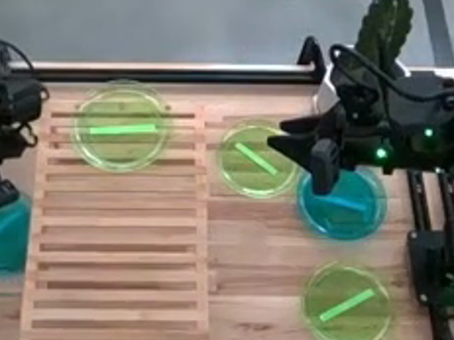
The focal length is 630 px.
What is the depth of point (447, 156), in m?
0.653
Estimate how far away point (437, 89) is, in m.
0.603
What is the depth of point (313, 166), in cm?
66.4
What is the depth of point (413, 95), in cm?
60.9
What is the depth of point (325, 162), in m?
0.655
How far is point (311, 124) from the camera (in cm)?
77.4
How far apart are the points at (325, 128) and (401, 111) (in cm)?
16.5
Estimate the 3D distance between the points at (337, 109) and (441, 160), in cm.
14.3
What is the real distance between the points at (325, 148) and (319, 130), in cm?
5.7
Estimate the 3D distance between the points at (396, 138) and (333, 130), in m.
0.100
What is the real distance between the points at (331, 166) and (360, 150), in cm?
6.3
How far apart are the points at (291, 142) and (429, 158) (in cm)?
15.0
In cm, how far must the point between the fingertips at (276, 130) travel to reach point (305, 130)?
3.7
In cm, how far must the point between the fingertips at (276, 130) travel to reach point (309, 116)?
4.4
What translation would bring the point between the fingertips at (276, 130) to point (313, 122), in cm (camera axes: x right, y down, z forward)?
4.5, -0.9, -0.6
